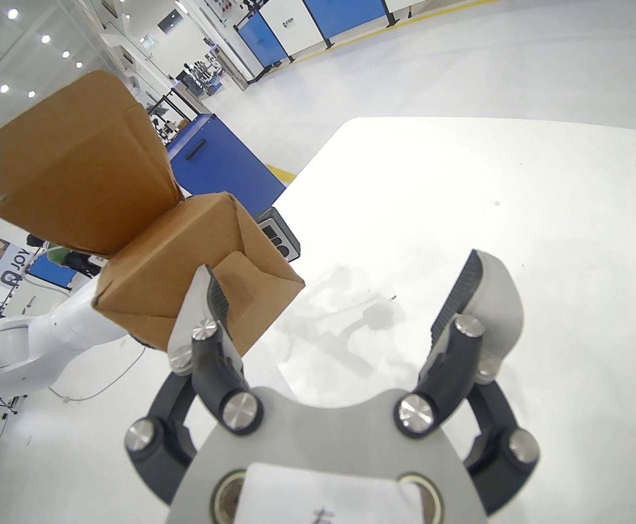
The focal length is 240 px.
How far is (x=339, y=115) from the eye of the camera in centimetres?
246.7

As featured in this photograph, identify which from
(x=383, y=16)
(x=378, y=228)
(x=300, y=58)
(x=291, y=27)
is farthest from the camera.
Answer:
(x=300, y=58)

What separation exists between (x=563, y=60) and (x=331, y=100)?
6.932ft

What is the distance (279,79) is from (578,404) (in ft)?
19.825

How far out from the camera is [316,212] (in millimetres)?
567

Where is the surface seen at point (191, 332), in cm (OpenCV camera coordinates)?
(-4.9, 2.9, 8.5)

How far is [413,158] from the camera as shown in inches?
19.41

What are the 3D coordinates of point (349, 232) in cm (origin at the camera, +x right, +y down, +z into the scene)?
(5.0, -4.0, 47.6)

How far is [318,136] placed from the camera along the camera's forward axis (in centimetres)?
245.6

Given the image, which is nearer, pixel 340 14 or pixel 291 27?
pixel 340 14

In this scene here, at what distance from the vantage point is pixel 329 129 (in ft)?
7.898

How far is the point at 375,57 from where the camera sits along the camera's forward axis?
2.828 m

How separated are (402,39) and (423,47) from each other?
574mm

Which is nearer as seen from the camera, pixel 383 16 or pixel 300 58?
pixel 383 16

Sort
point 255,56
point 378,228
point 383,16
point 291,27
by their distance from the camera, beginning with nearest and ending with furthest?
point 378,228 → point 383,16 → point 291,27 → point 255,56

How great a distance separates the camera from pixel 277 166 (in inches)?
101.82

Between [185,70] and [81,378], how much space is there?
21.051ft

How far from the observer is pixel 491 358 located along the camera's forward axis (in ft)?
0.238

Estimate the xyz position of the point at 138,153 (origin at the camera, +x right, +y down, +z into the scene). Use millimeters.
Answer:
(-101, -54, 121)

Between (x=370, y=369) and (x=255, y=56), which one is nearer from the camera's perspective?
(x=370, y=369)

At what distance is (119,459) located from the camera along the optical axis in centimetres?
151.4

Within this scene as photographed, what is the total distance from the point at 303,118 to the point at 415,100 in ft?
4.934

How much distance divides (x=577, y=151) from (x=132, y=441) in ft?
1.760
